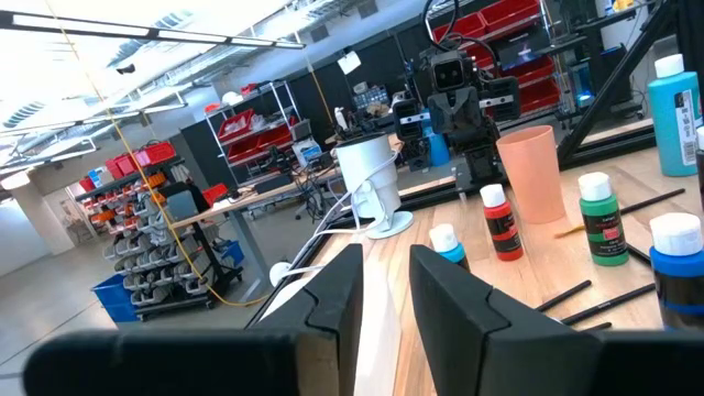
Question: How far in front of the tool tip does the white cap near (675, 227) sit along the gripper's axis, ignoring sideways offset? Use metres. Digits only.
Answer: 0.129

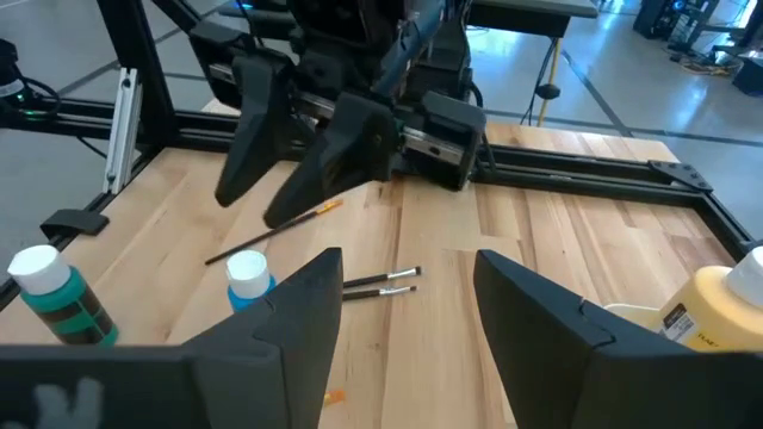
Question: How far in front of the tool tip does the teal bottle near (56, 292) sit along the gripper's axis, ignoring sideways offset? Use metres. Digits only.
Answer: 0.130

